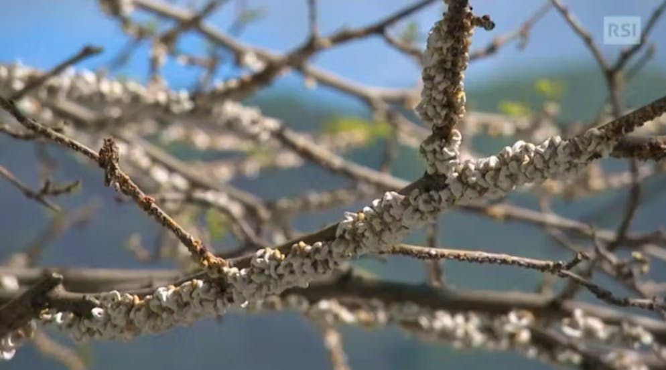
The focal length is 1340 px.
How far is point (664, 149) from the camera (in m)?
0.353
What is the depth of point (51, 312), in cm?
40.8
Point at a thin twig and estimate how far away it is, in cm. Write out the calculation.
Position in the image: (485, 258)
Edges: (384, 252), (585, 258)
Apparent size = sqrt((585 - 384)^2 + (258 - 252)^2) = 201 px
Physical size: about 5.6 cm
Depth = focal length * physical size / apparent size = 1340 * 5.6 / 201 = 37.3 cm
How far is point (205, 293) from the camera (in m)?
0.372
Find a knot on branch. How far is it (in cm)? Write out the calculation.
Position in the image: (109, 160)
Edges: (108, 138), (109, 185)
Apparent size = sqrt((109 - 108)^2 + (185 - 138)^2) = 47 px
Physical size: about 1.3 cm
Depth = focal length * physical size / apparent size = 1340 * 1.3 / 47 = 37.1 cm
